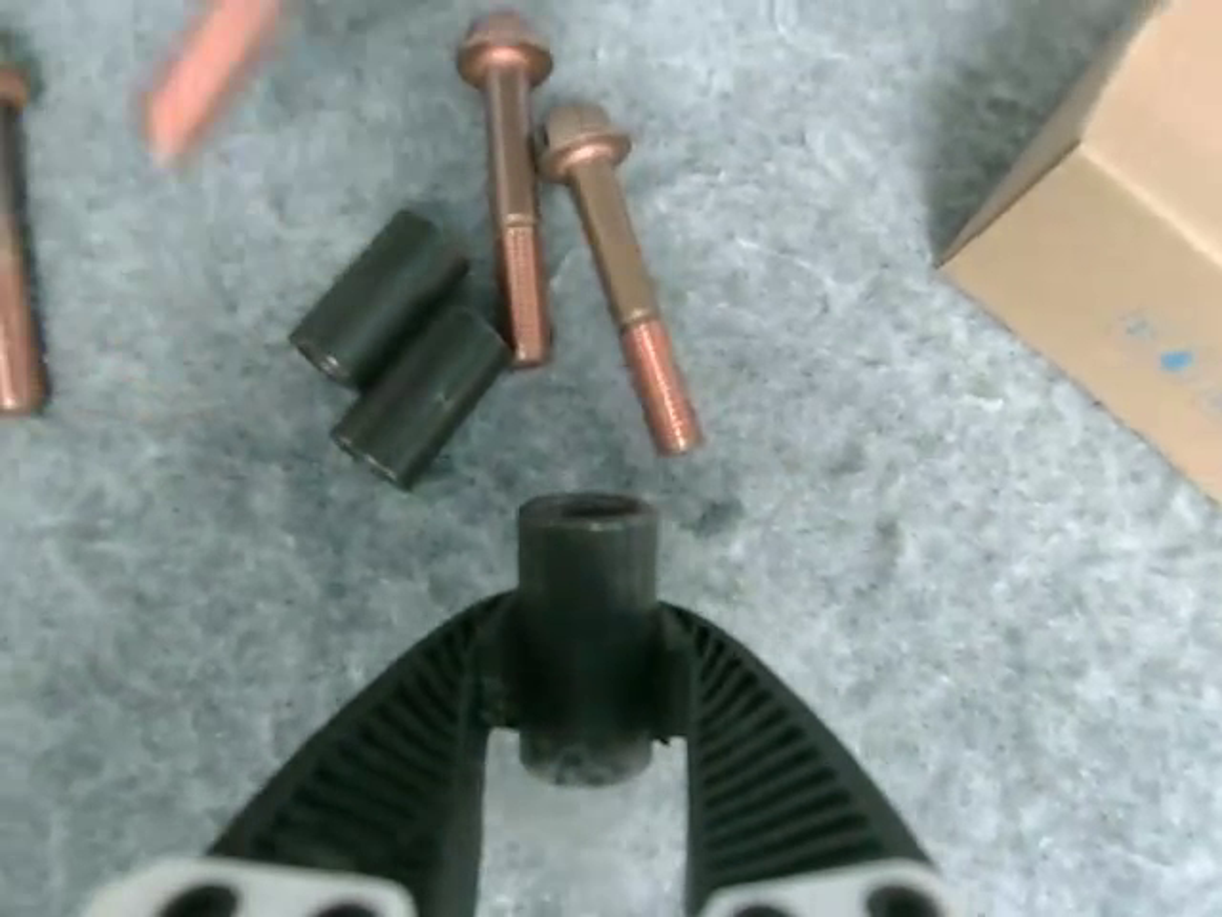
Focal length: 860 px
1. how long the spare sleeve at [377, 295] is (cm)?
3.6
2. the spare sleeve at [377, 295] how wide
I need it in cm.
1.7
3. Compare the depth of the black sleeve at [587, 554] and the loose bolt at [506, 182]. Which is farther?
loose bolt
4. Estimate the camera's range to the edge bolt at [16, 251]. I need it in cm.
15.9
